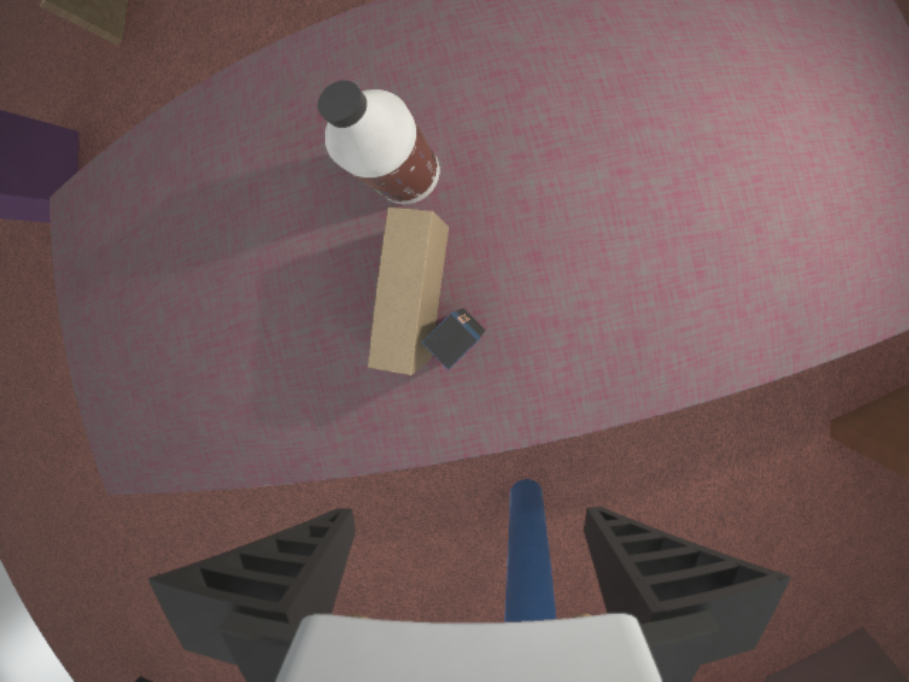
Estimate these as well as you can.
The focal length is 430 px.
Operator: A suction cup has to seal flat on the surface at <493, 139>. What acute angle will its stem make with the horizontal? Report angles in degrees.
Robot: 90
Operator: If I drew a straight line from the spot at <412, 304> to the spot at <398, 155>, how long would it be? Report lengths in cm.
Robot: 11.7
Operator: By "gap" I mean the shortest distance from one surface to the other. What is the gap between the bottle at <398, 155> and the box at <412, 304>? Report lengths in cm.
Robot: 2.1
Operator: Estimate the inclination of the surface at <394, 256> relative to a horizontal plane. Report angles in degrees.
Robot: 0
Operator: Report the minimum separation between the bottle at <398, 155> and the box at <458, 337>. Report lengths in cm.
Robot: 11.8
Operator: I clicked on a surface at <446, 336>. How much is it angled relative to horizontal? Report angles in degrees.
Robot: 0
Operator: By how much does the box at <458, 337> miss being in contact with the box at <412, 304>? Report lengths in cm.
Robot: 0.5
